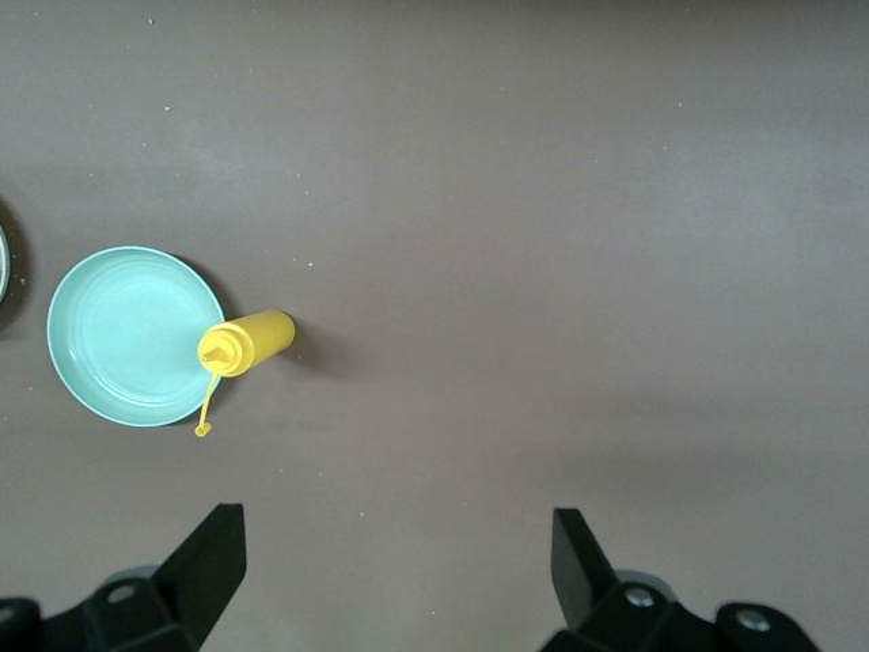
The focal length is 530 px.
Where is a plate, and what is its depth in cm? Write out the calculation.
Location: (131, 313)
Edge pixels: (112, 420), (151, 249)
Span in pixels = √((151 - 112)² + (420 - 249)²) = 175 px
True span ≈ 19.7 cm
Depth = focal length × true span / span in pixels = 530 × 19.7 / 175 = 59.7 cm
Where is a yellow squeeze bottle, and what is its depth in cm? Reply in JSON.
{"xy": [236, 345], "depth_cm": 44.9}
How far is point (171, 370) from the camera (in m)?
0.592
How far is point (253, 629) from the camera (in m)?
0.639
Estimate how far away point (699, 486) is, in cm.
60.1
